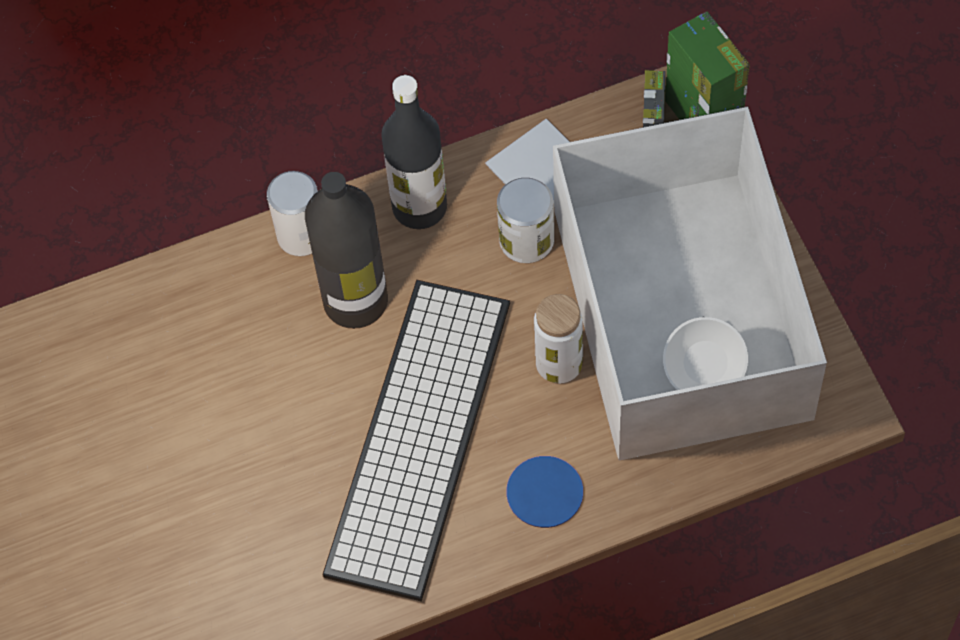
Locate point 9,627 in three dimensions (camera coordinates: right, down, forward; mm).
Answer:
(-592, 387, 2935)

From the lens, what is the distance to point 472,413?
3.029 m

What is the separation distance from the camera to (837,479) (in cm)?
388.3

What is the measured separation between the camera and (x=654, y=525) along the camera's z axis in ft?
9.724

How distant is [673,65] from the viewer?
10.322ft

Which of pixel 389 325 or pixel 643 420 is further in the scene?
pixel 389 325

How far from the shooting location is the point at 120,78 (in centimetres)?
429.9

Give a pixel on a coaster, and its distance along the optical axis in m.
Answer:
(544, 491), 2.986 m

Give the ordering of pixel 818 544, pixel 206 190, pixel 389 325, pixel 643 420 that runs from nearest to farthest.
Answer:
pixel 643 420 → pixel 389 325 → pixel 818 544 → pixel 206 190

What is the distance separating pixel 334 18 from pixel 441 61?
224mm

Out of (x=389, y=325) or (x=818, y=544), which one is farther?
(x=818, y=544)

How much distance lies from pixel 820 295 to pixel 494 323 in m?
0.436

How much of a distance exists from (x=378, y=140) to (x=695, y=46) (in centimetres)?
122.6

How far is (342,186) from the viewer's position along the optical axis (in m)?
2.847

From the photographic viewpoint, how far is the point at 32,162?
4224mm

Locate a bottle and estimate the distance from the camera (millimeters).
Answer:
(346, 253), 2922 millimeters

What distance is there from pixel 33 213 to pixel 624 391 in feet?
5.007

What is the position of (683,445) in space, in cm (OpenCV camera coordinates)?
(26.2, 16.2, 300.6)

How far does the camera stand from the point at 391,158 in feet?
9.924
